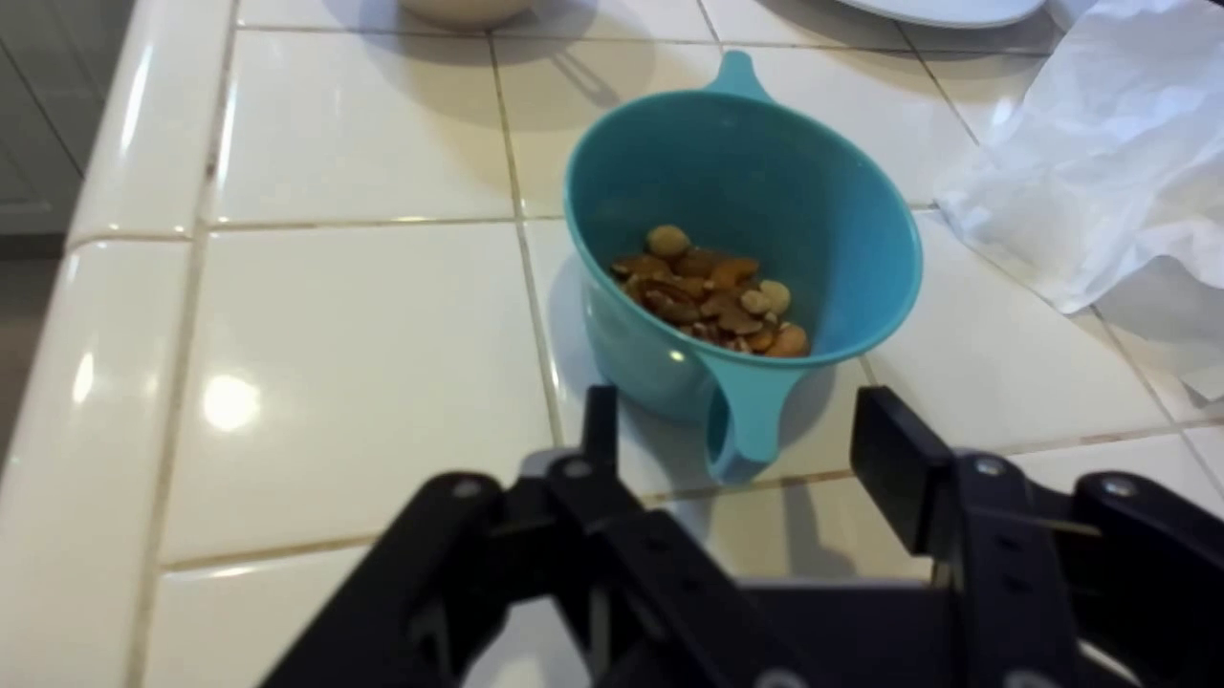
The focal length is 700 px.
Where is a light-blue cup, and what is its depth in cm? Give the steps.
Position in the image: (708, 161)
Endpoints: (606, 376), (834, 132)
Size in pixels = √((834 − 606)² + (376 − 132)²) = 334 px
True size ≈ 9.8 cm
Depth = focal length × true size / size in pixels = 700 × 9.8 / 334 = 20.5 cm
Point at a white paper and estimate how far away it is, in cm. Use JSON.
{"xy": [1085, 197], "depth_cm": 28.8}
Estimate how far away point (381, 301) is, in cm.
22.3
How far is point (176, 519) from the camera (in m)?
0.175
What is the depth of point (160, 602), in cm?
16.4
